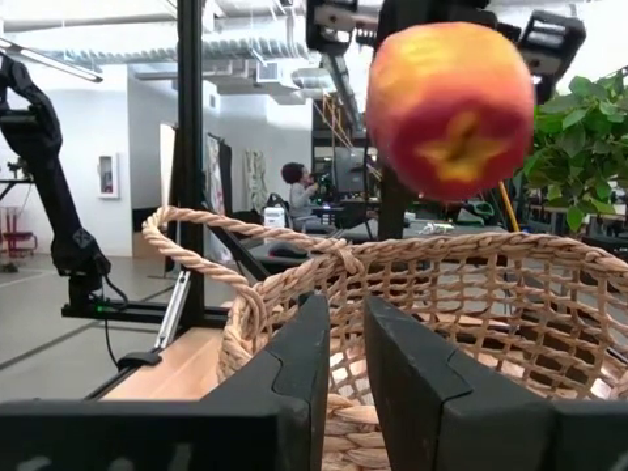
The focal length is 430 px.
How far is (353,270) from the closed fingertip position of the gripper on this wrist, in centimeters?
25.1

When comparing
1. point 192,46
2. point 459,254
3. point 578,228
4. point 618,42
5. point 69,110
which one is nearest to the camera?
point 459,254

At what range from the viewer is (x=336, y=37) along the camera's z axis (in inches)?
12.58

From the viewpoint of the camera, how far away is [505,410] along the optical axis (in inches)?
1.85

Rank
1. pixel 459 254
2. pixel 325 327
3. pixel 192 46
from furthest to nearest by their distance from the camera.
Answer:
pixel 192 46 > pixel 459 254 > pixel 325 327

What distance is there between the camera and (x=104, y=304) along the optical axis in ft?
2.73

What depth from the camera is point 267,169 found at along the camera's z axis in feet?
17.36

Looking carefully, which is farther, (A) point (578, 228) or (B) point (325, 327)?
(A) point (578, 228)

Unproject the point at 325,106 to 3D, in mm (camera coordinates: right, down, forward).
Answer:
(135, -1579, 5223)

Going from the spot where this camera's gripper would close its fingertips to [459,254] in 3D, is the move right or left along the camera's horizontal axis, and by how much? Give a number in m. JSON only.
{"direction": "right", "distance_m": 0.115}

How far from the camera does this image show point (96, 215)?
552.8 cm

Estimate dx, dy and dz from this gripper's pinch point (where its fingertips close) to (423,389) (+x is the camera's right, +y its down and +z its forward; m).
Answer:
(0.008, 0.005, -0.041)

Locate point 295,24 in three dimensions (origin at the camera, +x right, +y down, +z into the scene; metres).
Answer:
(-0.207, -2.298, 4.621)

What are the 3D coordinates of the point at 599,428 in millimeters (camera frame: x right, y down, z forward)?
(24, 16, 36)

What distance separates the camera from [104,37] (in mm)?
4871

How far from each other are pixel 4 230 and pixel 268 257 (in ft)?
19.28

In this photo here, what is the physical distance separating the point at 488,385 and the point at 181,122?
2.476 feet

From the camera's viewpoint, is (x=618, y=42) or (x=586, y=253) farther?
(x=618, y=42)

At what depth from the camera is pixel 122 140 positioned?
5.46 m

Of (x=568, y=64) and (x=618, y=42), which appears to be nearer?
(x=568, y=64)

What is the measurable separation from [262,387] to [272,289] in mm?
242

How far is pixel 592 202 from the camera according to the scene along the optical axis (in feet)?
1.81

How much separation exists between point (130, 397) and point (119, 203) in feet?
18.15

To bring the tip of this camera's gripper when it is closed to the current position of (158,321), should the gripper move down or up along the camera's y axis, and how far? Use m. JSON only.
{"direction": "down", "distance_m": 0.147}

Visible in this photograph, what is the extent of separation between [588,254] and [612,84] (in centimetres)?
34.2

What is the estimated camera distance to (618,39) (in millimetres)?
4354

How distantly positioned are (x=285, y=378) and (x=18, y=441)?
35mm
